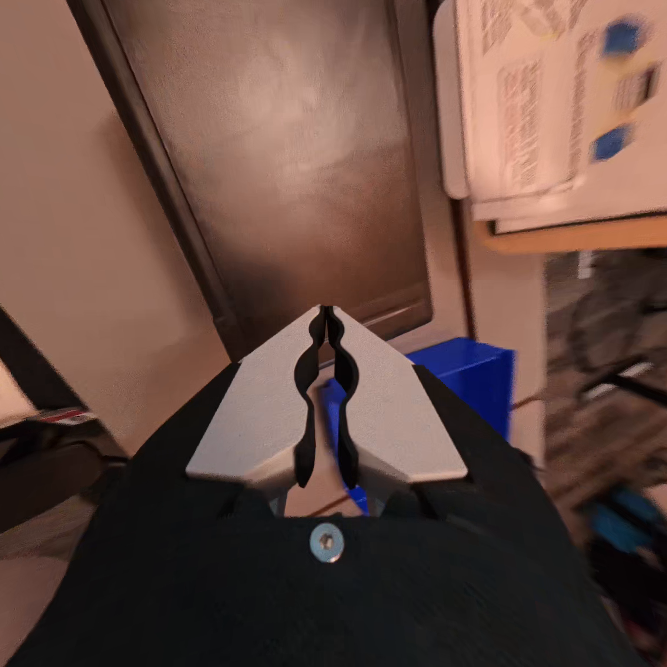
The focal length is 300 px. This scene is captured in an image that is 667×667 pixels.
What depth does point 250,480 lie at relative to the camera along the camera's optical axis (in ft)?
0.21

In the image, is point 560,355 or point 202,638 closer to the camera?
point 202,638

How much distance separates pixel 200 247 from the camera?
0.17 m

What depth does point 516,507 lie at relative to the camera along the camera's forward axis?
5.9 centimetres

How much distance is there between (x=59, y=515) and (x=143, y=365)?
4.425 feet

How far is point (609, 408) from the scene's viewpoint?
2177 millimetres

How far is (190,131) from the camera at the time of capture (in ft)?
0.51

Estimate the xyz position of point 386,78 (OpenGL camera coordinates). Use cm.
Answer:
(3.1, 15.1, -17.9)

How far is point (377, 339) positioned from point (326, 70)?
16.1 centimetres

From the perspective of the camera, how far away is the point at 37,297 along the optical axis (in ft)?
1.07

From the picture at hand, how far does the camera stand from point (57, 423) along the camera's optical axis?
0.48 meters

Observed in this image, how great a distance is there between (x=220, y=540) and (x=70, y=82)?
1.408 ft

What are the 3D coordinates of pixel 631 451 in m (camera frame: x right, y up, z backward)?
(2.456, -0.981, -2.518)

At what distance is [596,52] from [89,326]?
0.57m

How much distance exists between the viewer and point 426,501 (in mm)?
60

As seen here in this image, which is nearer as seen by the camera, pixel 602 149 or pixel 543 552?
pixel 543 552

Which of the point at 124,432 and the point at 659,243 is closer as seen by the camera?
the point at 659,243

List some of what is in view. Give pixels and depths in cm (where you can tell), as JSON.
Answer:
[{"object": "blue bin", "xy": [467, 375]}, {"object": "brown metal panel", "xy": [279, 133], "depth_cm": 16.9}, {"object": "wooden shelf", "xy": [586, 237], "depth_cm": 31.9}]
